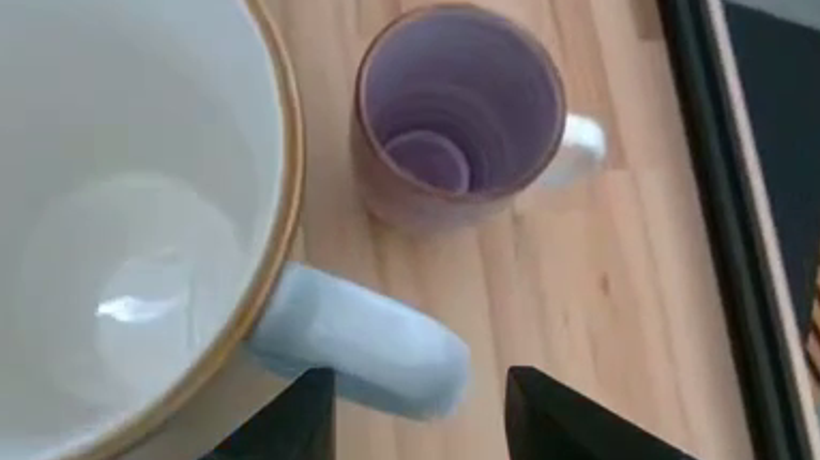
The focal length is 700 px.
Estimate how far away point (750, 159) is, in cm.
39.1
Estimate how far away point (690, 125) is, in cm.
40.1
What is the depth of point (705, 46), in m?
0.40
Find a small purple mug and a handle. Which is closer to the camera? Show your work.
Small purple mug: at (465, 133), depth: about 36.0 cm
Handle: at (579, 155), depth: about 30.7 cm
Depths: 30.7 < 36.0
Answer: handle
